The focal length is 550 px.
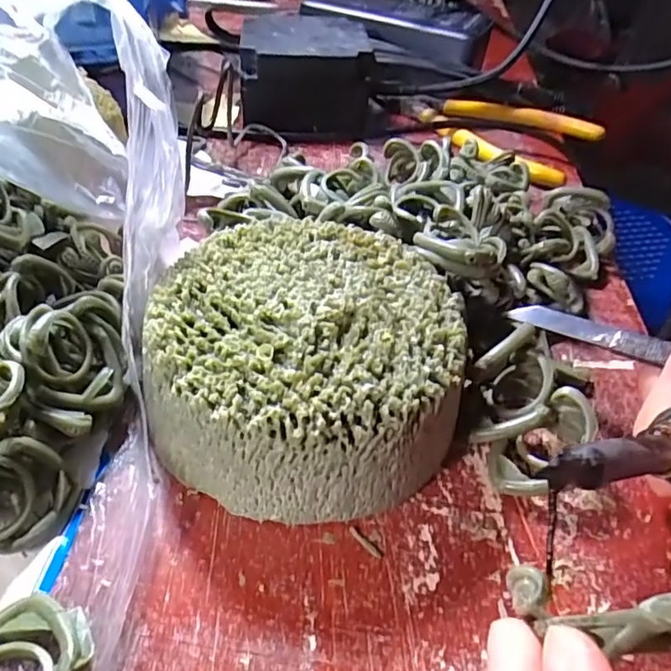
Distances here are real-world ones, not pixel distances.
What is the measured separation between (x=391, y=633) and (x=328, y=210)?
0.490 feet

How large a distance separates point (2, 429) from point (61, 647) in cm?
6.1

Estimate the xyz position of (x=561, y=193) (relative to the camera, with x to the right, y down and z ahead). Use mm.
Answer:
(109, -68, 276)

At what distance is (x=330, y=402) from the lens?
14.9 centimetres

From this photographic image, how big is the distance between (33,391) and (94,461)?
3.0 centimetres

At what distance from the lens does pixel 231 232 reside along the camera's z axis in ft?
0.656

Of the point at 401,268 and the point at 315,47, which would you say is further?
the point at 315,47

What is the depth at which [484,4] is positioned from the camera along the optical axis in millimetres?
616

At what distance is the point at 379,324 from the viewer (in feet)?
0.569

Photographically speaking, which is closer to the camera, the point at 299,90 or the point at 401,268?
the point at 401,268

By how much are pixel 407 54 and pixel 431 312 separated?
250 mm

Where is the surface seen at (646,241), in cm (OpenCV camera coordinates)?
(46.7, -14.0, 86.4)

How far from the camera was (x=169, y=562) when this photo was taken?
0.509 ft

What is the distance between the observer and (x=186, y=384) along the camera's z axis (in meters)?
0.151

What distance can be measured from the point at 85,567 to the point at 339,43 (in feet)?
1.029

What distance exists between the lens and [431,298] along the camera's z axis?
187mm

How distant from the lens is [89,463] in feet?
0.563

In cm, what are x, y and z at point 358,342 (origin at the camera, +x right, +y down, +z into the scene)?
(0.7, 0.2, 16.6)

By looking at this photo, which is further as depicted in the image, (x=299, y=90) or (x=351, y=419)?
(x=299, y=90)

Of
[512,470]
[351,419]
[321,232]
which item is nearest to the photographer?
[351,419]

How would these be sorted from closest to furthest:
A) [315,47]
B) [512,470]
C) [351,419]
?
[351,419] → [512,470] → [315,47]

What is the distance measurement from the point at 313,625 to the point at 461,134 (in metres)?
0.306

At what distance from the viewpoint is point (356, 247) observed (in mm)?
198
